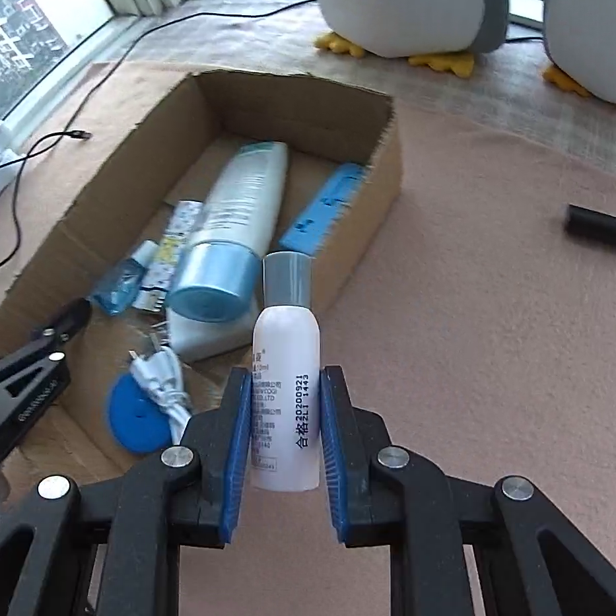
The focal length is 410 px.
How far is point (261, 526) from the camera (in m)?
0.180
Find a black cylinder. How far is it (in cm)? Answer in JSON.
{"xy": [588, 224], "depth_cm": 19.0}
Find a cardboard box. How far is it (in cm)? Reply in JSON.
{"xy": [167, 150], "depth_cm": 28.3}
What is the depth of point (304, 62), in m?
0.350
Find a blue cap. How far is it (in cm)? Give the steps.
Location: (218, 275)
Edge pixels: (202, 321), (228, 241)
Size in the image = √((228 - 202)² + (321 - 241)²) = 84 px
Physical size ≈ 4.1 cm
Distance = focal length · physical size / size in the image = 410 · 4.1 / 84 = 20.0 cm
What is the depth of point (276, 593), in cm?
15.9
